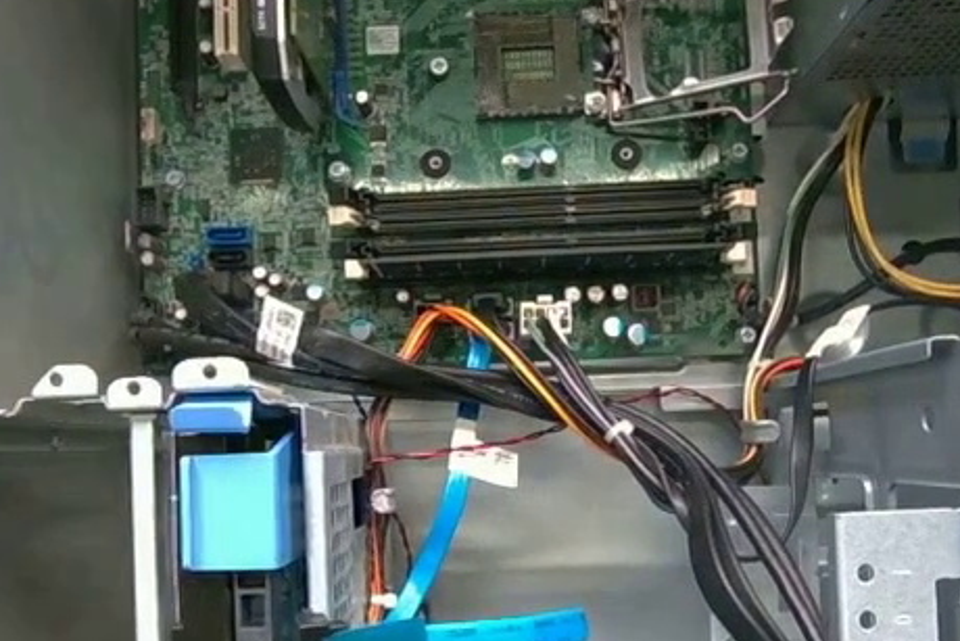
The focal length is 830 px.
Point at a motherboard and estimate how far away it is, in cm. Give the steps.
Location: (376, 147)
Endpoints: (140, 143), (756, 143)
Size in the image = 756 - 140 = 616 px
Real size ~ 24.3 cm
Distance from the camera = focal length * real size / size in the image = 830 * 24.3 / 616 = 32.7 cm
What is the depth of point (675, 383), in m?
0.330
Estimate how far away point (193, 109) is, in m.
0.331
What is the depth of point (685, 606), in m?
0.338
